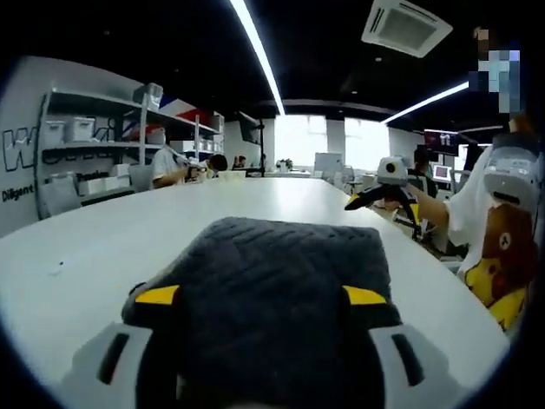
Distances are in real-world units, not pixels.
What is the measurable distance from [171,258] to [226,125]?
589.0cm

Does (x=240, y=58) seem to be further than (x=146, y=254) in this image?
Yes

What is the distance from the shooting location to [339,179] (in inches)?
215.01

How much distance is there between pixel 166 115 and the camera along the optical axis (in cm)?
238.7

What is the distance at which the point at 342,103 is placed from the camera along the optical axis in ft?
15.10

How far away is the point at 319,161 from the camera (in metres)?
5.52

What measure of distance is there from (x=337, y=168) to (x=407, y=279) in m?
5.73

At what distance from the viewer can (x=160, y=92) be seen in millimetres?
2128

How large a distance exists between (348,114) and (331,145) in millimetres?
1317

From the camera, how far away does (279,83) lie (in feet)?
12.29

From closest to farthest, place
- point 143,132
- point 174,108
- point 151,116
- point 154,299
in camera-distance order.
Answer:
point 154,299 → point 143,132 → point 151,116 → point 174,108

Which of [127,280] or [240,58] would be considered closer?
[127,280]

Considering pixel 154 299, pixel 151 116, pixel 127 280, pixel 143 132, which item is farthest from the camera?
pixel 151 116

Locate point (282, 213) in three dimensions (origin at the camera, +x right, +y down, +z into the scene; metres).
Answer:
(0.027, 0.024, 0.501)

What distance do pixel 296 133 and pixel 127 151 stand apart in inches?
192.81

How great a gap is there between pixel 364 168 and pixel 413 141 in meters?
2.58

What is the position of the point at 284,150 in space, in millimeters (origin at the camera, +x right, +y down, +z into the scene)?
(378, -1732, 5707)

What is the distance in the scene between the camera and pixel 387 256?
240 millimetres

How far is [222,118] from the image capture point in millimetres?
4874

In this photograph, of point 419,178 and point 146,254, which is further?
point 419,178

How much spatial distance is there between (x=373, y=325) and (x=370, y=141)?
21.890 ft

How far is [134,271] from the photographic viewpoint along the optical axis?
0.600ft

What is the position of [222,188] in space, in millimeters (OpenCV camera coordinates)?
(-288, -91, 1027)
